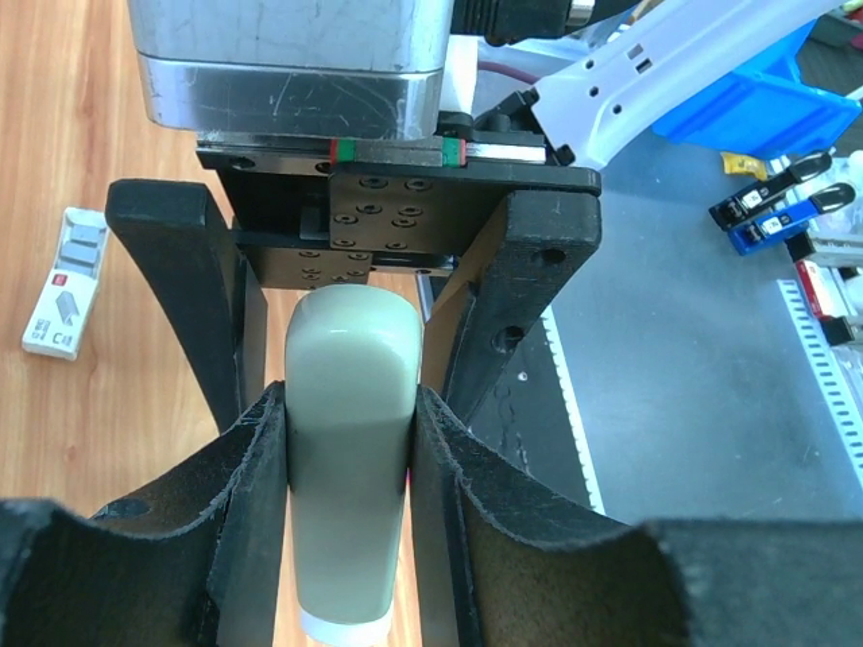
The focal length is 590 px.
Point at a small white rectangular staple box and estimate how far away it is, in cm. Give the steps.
Pixel: (53, 333)
Opposite edges: (48, 277), (95, 291)
Size in pixels = √((95 - 48)² + (291 - 277)²) = 49 px
Actual size ≈ 3.1 cm
Distance = focal length × actual size / size in pixels = 590 × 3.1 / 49 = 37.3 cm
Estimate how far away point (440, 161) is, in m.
0.127
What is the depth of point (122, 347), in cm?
39.1
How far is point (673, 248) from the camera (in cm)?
62.4
